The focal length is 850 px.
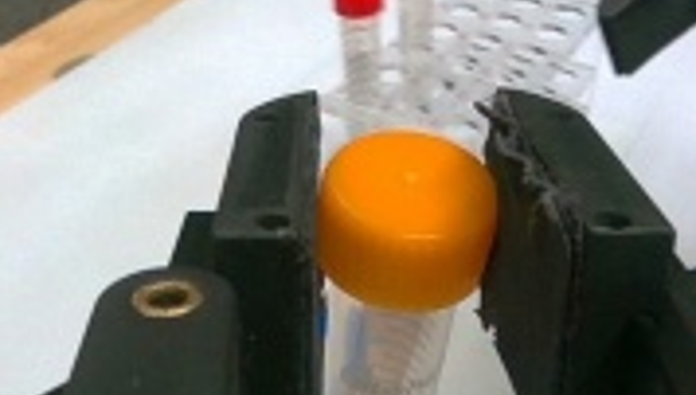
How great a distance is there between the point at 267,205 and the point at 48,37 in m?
0.59

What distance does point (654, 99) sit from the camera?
493mm

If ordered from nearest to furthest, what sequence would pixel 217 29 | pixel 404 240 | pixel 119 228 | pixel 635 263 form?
1. pixel 635 263
2. pixel 404 240
3. pixel 119 228
4. pixel 217 29

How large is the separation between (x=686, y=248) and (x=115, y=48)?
0.37 meters

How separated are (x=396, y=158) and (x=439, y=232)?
1.0 centimetres

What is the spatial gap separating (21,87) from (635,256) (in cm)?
55.5

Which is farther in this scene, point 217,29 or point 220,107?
point 217,29

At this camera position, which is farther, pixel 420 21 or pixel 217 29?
pixel 217 29

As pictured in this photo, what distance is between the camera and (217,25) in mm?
578

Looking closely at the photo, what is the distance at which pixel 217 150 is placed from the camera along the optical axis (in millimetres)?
469

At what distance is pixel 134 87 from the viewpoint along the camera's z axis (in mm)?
521

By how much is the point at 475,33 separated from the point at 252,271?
371 mm

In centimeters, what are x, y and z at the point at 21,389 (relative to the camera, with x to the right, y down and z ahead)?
(-13.4, 7.8, 35.1)

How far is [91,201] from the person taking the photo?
44.0cm

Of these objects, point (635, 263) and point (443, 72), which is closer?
point (635, 263)

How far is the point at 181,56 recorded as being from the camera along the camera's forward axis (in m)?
0.55

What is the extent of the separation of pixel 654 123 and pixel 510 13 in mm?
111

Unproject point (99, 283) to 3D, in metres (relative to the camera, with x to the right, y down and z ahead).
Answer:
(-0.116, 0.040, 0.396)

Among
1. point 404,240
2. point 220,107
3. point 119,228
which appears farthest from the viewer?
point 220,107

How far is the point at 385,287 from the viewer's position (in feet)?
0.31

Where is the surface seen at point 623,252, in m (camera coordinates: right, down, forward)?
(0.022, 0.004, 0.068)

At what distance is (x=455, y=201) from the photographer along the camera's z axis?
0.302 ft

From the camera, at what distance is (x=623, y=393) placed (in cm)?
7.1
